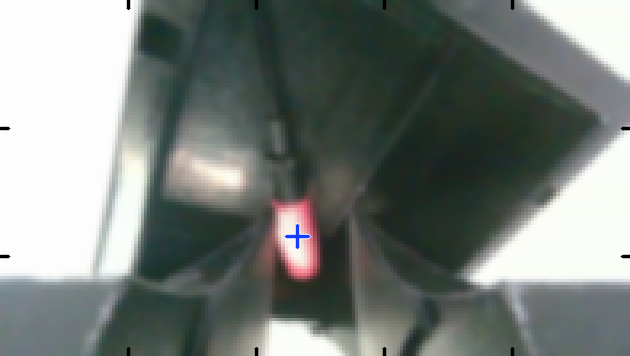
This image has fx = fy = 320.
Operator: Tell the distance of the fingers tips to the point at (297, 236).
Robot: 25 millimetres
